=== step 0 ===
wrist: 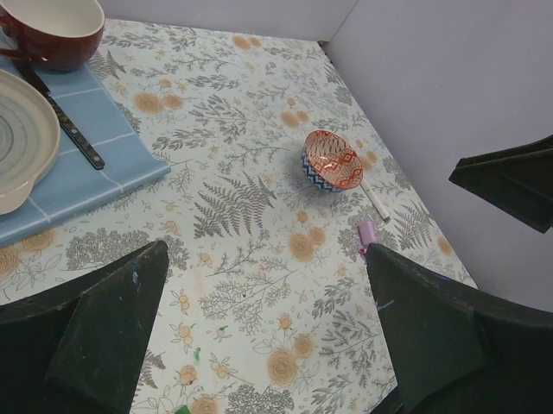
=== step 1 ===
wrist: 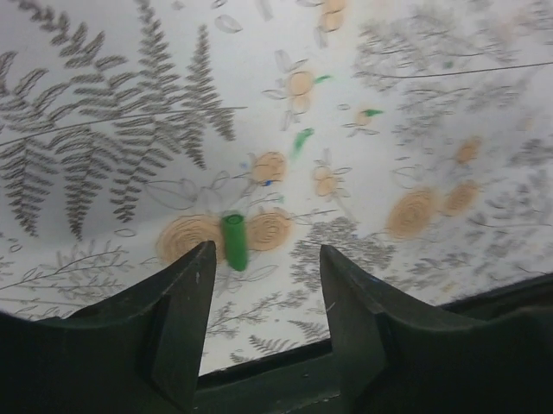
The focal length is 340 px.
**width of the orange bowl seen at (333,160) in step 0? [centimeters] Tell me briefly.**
Roughly 11.3cm.

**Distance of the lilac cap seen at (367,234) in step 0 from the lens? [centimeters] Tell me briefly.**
Looks like 57.4cm.

